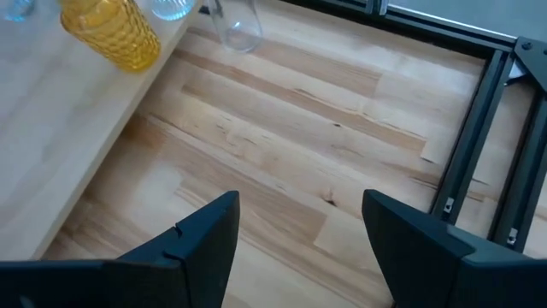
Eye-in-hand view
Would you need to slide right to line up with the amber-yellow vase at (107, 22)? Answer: no
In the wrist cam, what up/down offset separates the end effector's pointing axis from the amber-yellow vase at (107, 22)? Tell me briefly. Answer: Nudge it 8.2cm up.
